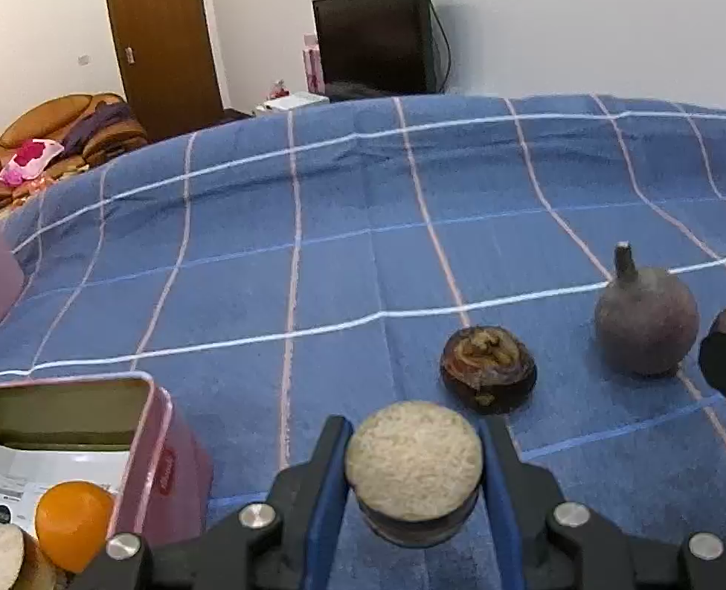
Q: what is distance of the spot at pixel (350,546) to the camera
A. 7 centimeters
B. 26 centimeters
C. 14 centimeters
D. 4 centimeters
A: C. 14 centimeters
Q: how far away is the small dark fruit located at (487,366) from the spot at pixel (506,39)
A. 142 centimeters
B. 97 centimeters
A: A. 142 centimeters
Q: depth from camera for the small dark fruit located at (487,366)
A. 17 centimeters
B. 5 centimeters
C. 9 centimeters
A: A. 17 centimeters
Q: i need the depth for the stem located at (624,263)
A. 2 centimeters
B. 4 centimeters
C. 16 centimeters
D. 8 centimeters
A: C. 16 centimeters
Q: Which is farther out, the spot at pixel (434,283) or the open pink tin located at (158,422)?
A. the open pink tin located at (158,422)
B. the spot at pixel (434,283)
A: B. the spot at pixel (434,283)
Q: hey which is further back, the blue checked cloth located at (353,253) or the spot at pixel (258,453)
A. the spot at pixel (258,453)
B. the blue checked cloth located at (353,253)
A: B. the blue checked cloth located at (353,253)
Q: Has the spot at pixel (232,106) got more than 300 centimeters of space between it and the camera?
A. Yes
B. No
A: A. Yes
